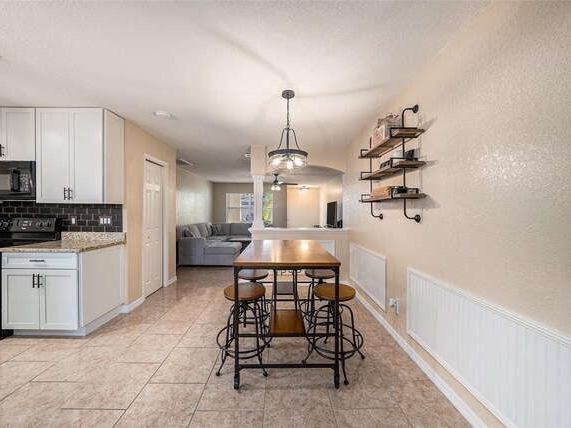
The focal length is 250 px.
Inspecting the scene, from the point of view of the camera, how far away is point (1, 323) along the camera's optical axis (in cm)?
246

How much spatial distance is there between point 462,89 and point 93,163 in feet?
11.9

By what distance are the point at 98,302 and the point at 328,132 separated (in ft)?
12.0

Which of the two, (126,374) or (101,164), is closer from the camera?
(126,374)

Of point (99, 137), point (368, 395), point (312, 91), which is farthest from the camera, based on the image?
point (99, 137)

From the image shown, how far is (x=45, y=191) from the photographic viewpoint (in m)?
2.87

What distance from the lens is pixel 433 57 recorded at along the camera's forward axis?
6.42ft

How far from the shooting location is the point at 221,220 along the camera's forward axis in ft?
31.4

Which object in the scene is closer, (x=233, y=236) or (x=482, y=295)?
(x=482, y=295)

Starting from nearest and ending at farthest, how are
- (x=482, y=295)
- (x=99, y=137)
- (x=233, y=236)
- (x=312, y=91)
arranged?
(x=482, y=295) < (x=312, y=91) < (x=99, y=137) < (x=233, y=236)

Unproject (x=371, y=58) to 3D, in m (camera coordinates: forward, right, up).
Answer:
(1.94, 0.65, 1.19)

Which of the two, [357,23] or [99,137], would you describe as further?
[99,137]

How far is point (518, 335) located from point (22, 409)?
3040mm

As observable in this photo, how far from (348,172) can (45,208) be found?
437cm

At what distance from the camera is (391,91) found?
2482 millimetres

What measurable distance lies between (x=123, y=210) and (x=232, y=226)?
560 centimetres

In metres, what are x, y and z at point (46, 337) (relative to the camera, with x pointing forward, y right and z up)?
(2.56, -2.52, -1.30)

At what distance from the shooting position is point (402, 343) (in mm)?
2464

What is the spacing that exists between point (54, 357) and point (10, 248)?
1179 millimetres

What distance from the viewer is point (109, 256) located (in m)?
2.96

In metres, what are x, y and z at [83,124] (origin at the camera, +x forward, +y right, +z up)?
(2.87, -2.37, 1.05)

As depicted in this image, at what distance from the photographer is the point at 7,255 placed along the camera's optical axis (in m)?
2.45

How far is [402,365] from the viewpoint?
2192 millimetres
